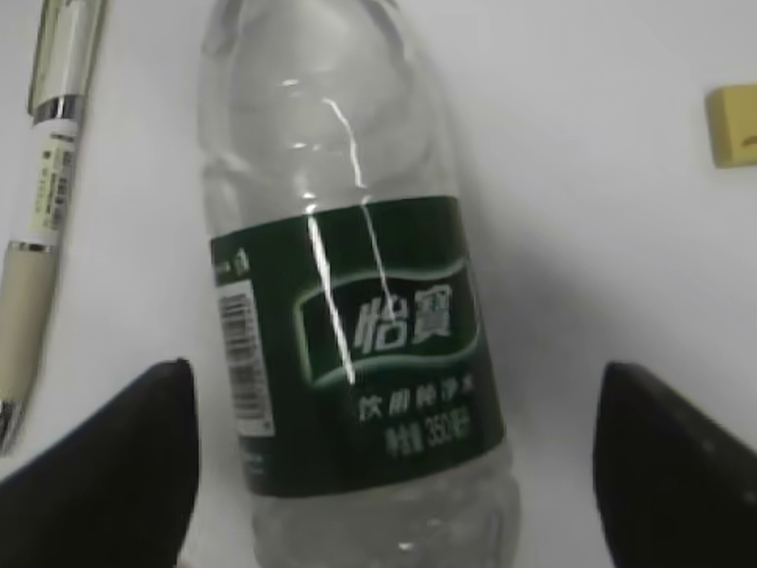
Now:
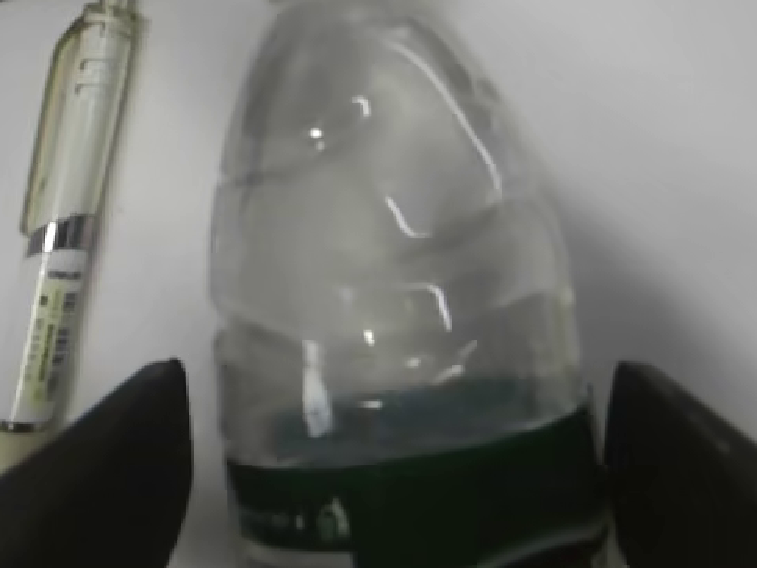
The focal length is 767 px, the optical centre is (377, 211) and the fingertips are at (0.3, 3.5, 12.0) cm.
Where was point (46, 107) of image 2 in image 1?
[43, 18]
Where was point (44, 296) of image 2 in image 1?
[47, 152]
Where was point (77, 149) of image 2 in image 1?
[68, 46]
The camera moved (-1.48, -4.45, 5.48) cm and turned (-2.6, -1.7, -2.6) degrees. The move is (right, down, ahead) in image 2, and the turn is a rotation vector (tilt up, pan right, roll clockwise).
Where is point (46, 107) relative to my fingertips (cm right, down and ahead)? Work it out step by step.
In image 1: (43, 18)
Lens distortion: small
With the camera's turn undone = (43, 18) rotated by (2.6, 1.7, 2.6) degrees = (75, -31)
Shift in y = -31 - 107 = -138 px
Pixels from centre = -31 - 211 = -242 px
Depth = (focal length × move down - pixels from centre × move ahead) / shift = (767 × (-4.45) - (-242) × 5.48) / (-138) = (-3413.15 - (-1326.16)) / (-138) = -2086.99 / (-138) = 15.1 cm
Right of the camera = (x - centre x) × depth / focal length = (46 - 377) × 15.1 / 767 = -6.5 cm
Down from the camera = (y - centre y) × depth / focal length = (107 - 211) × 15.1 / 767 = -2.0 cm
From the fingertips = (right, down, depth) - fingertips = (-6.5, -2.0, 15.1) - (0.3, 3.5, 12.0) = (-6.8, -5.5, 3.1) cm
Between the fingers? no
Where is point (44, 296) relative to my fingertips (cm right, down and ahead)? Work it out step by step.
In image 1: (47, 152)
Lens distortion: small
With the camera's turn undone = (47, 152) rotated by (2.6, 1.7, 2.6) degrees = (76, 103)
Shift in y = 103 - 296 = -193 px
Pixels from centre = 103 - 211 = -108 px
Depth = (focal length × move down - pixels from centre × move ahead) / shift = (767 × (-4.45) - (-108) × 5.48) / (-193) = (-3413.15 - (-591.84)) / (-193) = -2821.31 / (-193) = 14.6 cm
Right of the camera = (x - centre x) × depth / focal length = (44 - 377) × 14.6 / 767 = -6.3 cm
Down from the camera = (y - centre y) × depth / focal length = (296 - 211) × 14.6 / 767 = 1.6 cm
From the fingertips = (right, down, depth) - fingertips = (-6.3, 1.6, 14.6) - (0.3, 3.5, 12.0) = (-6.6, -1.9, 2.6) cm
Between the fingers? no
